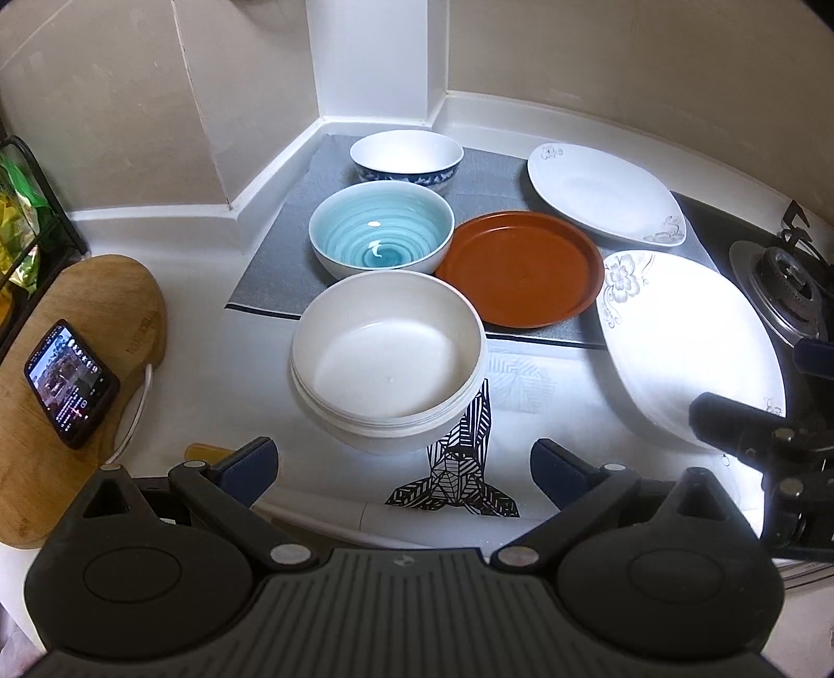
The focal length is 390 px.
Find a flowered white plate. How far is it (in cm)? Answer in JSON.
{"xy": [683, 344], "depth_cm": 28.9}
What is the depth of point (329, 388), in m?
0.27
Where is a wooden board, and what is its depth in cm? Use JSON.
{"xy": [110, 292], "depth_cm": 32.7}
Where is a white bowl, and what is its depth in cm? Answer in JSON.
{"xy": [389, 360], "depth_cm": 28.7}
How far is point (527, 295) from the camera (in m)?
0.32
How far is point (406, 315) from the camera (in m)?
0.30
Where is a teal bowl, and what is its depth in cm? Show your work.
Position in the image: (381, 234)
Edges: (308, 233), (454, 223)
Apparent size = sqrt((454 - 308)^2 + (233 - 223)^2) = 146 px
Physical size: about 12.3 cm
Depth = focal length * physical size / apparent size = 390 * 12.3 / 146 = 32.9 cm
